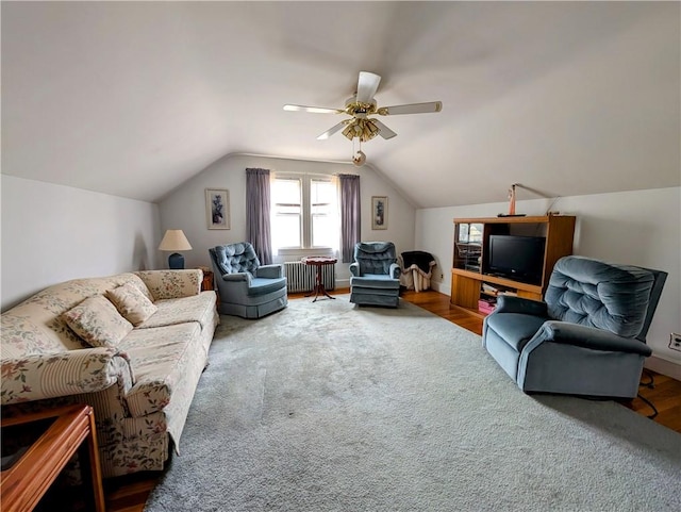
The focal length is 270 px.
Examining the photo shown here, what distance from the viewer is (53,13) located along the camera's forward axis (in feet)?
3.81

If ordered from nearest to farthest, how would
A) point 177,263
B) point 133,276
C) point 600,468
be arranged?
point 600,468 < point 133,276 < point 177,263

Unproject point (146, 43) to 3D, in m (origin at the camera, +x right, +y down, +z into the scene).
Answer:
(-1.14, -1.25, 1.57)

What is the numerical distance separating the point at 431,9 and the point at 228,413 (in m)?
2.87

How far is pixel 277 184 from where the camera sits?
493cm

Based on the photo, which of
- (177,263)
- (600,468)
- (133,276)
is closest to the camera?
(600,468)

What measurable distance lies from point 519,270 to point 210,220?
465 centimetres

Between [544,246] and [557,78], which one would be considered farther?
[544,246]

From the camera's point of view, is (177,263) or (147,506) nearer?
(147,506)

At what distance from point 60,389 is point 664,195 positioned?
172 inches

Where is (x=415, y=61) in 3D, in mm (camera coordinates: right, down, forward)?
(568, -1474, 2029)

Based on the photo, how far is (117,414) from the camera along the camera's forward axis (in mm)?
1352

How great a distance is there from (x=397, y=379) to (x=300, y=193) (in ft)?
12.3

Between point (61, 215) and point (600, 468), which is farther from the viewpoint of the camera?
point (61, 215)

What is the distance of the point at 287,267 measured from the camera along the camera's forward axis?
4.95 metres

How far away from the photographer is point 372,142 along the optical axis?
398cm

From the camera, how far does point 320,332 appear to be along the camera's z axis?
3.23 m

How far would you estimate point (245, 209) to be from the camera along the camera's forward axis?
184 inches

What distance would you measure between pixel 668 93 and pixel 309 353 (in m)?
3.39

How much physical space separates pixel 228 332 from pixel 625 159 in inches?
169

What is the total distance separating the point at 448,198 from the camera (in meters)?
4.71

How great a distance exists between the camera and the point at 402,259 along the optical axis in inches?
214

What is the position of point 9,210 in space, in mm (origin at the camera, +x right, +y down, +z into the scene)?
(-2111, -291, 1707)
